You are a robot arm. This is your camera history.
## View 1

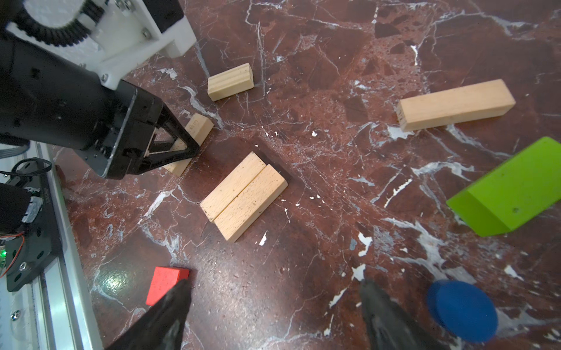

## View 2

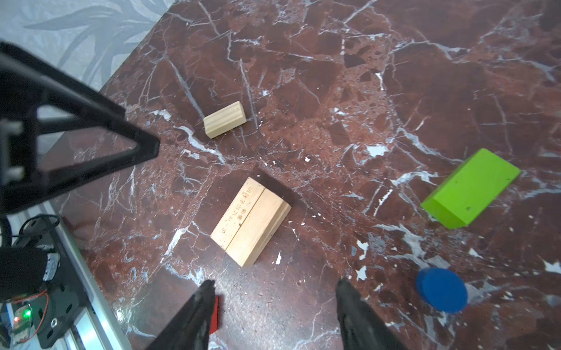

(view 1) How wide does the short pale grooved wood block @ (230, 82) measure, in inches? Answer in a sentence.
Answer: The short pale grooved wood block @ (230, 82) has a width of 1.3 in.
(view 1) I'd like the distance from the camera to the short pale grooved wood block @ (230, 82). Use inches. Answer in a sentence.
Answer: The distance from the camera to the short pale grooved wood block @ (230, 82) is 10.0 in.
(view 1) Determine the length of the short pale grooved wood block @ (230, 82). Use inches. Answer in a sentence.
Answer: The actual length of the short pale grooved wood block @ (230, 82) is close to 2.5 in.
